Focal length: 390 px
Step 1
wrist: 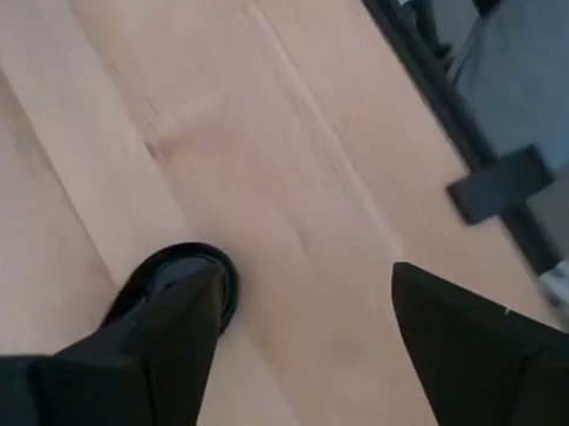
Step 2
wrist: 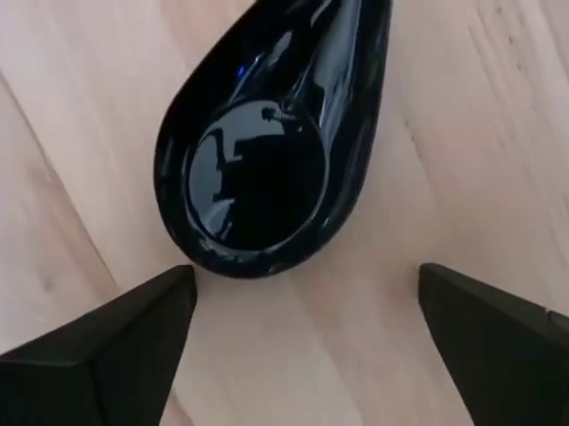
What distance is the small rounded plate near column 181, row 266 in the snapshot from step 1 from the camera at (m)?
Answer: ~0.193 meters
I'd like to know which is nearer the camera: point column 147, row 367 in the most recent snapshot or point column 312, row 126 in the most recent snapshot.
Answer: Point column 147, row 367 in the most recent snapshot
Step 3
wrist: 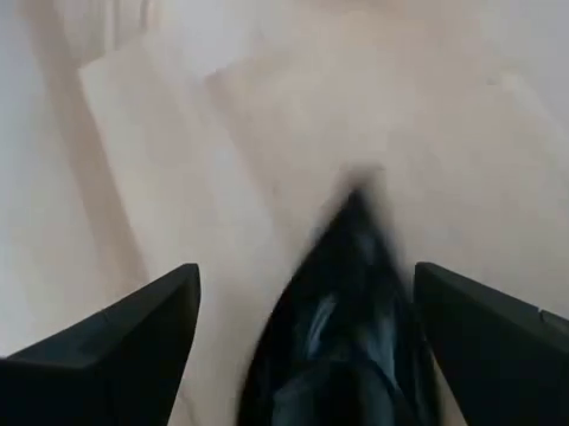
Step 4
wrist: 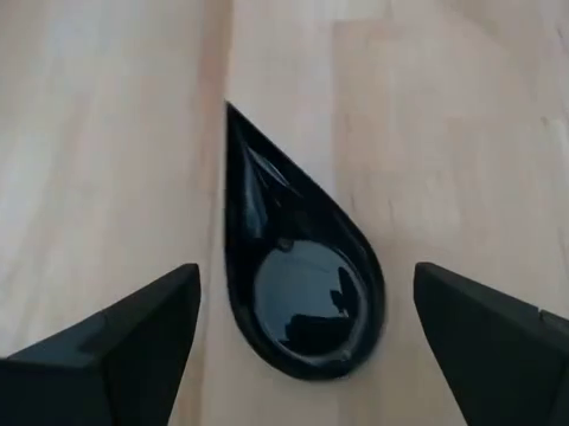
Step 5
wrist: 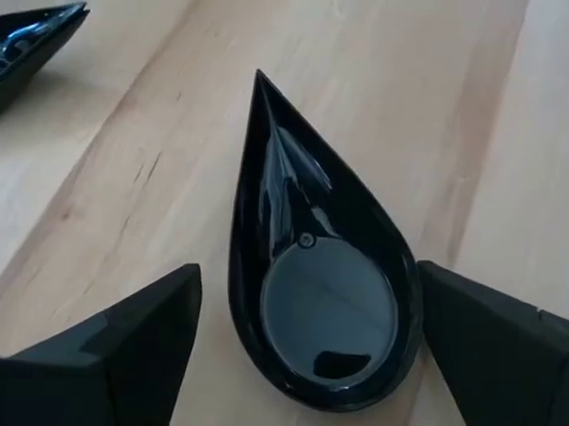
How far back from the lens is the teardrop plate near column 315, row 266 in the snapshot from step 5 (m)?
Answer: ~0.112 meters
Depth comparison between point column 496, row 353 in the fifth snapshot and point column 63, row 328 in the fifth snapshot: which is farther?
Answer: Point column 63, row 328 in the fifth snapshot
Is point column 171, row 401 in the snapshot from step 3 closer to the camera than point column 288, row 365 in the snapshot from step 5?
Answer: Yes
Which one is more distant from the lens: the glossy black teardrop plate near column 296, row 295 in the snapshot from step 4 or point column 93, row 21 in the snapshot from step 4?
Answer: Point column 93, row 21 in the snapshot from step 4
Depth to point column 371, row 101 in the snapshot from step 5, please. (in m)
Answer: ~0.144 meters
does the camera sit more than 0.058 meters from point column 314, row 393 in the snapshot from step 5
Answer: Yes
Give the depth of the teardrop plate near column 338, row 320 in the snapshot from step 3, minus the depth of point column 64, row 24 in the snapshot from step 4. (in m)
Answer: -0.070 meters
